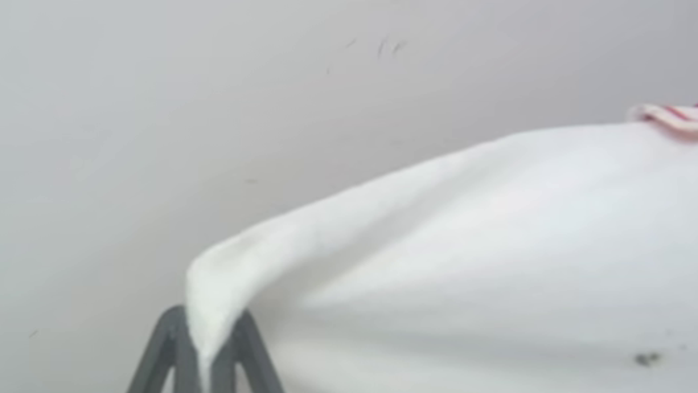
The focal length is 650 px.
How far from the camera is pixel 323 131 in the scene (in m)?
0.503

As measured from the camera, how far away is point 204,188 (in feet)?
1.656

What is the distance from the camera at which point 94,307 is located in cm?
53.8

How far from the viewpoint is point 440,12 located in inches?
18.92

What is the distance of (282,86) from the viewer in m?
0.479

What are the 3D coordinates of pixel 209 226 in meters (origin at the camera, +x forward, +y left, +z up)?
(0.522, 0.114, -0.024)

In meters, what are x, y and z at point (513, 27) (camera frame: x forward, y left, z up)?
(0.497, -0.112, 0.117)

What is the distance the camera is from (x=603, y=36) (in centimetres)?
51.5

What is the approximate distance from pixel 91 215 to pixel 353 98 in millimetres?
221

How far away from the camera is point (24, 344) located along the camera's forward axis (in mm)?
542

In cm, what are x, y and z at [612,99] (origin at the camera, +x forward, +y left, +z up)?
(54.3, -19.6, 7.1)

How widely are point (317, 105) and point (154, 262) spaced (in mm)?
187

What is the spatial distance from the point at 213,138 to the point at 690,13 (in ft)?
1.159

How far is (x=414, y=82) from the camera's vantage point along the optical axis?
1.641 feet

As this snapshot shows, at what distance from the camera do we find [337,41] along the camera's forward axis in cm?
47.2
